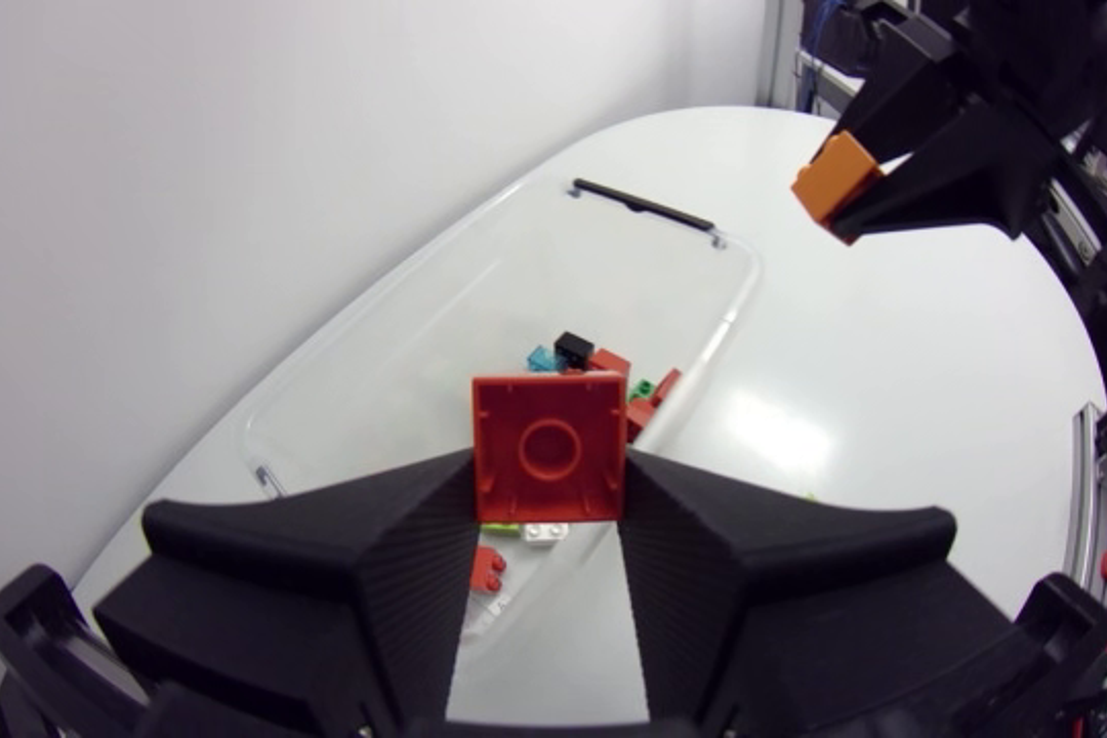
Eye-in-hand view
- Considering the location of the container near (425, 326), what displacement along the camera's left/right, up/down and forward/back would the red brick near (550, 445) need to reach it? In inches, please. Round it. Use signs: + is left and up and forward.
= [3, 1, 8]
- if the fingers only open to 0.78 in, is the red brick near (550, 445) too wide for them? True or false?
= true
